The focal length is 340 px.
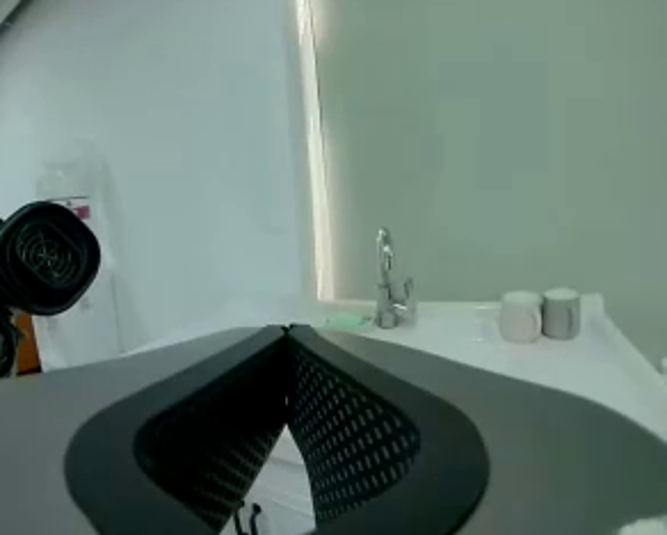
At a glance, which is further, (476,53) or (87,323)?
(87,323)

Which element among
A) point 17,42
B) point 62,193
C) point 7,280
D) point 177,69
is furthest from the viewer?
point 17,42

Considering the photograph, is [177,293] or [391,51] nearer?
[391,51]

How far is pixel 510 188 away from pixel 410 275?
1.183ft

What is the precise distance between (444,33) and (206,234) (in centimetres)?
96.0

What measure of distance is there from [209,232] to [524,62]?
3.480ft

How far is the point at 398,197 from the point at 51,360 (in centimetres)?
153.5

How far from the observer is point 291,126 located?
898 millimetres

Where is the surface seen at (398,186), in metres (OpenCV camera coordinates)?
(0.187, -0.222, 0.954)

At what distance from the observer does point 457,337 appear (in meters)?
0.778

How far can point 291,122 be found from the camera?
89.7 centimetres

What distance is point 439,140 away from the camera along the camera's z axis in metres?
0.880

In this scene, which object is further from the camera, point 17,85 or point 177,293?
point 17,85

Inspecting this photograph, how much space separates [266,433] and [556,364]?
2.210 feet

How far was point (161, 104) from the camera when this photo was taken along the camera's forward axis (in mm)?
1070

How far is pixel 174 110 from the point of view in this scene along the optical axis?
104.8cm

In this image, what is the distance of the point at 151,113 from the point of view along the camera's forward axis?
1.098m

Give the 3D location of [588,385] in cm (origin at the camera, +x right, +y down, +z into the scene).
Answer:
(42.3, 21.9, 53.8)

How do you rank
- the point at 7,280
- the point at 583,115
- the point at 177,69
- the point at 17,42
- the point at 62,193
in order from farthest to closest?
1. the point at 17,42
2. the point at 62,193
3. the point at 177,69
4. the point at 583,115
5. the point at 7,280

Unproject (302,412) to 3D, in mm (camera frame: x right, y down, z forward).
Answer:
(-9, 46, 110)

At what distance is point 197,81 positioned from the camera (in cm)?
98.5

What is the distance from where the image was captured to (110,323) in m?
1.356

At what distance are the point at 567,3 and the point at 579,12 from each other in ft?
0.129
